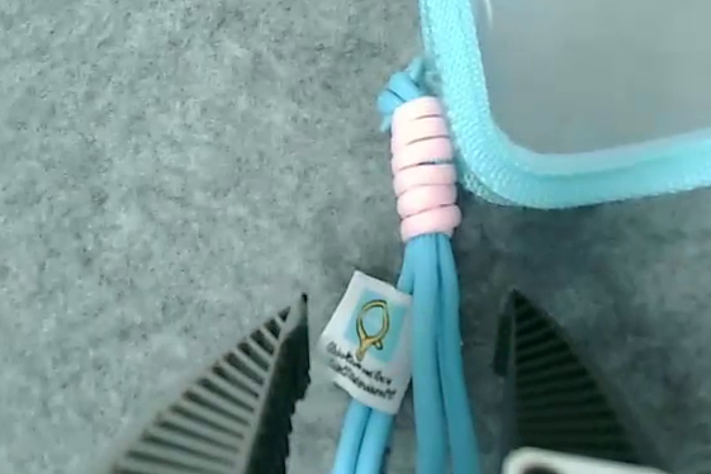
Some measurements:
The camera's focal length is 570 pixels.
the small white label real width: 0.9 in
camera depth of the small white label: 5.4 in
